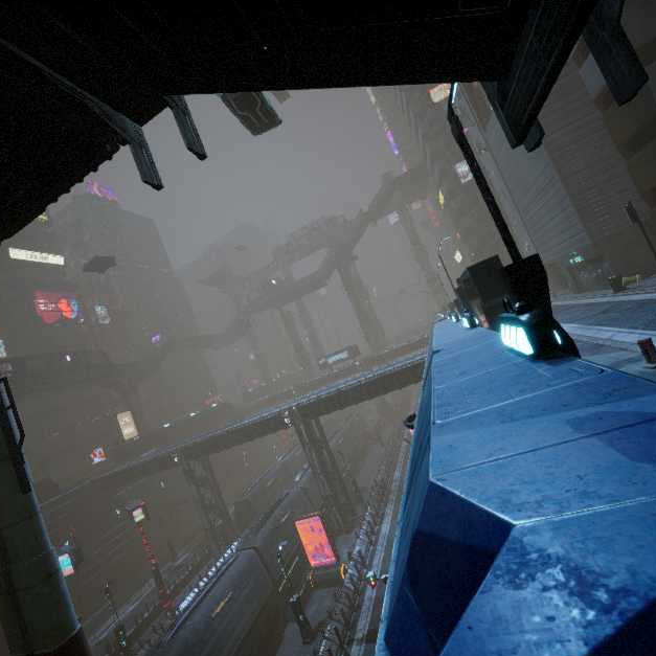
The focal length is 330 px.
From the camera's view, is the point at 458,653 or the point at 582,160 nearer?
the point at 458,653

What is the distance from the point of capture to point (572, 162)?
19.9 m

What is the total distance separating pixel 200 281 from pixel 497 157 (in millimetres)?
66395

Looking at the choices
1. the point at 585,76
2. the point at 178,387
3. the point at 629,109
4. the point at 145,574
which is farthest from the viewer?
the point at 178,387

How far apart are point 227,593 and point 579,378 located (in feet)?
77.3

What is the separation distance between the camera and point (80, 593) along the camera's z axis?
1280 inches

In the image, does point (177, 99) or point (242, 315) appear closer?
point (177, 99)

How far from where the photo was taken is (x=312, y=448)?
96.9 feet

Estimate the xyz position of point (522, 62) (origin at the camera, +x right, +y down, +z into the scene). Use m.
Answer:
(2.33, -3.18, 4.01)

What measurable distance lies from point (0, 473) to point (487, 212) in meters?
50.4

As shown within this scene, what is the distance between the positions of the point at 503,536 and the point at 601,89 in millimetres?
26468

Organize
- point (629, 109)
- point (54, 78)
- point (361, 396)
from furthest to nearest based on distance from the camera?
1. point (361, 396)
2. point (629, 109)
3. point (54, 78)

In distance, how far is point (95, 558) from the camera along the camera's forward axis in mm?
34826

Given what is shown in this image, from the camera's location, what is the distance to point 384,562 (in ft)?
77.2

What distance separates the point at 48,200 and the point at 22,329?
5613 centimetres

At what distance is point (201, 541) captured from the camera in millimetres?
40094

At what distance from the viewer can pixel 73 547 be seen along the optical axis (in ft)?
73.6

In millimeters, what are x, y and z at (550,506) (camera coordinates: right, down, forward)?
(752, 603, 1135)

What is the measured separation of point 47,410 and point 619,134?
66106mm

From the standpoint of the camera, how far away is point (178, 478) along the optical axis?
47.6 metres

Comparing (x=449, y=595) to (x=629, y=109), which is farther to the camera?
(x=629, y=109)

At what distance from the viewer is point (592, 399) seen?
5.96ft

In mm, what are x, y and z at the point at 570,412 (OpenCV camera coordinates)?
(1272, 444, 1763)
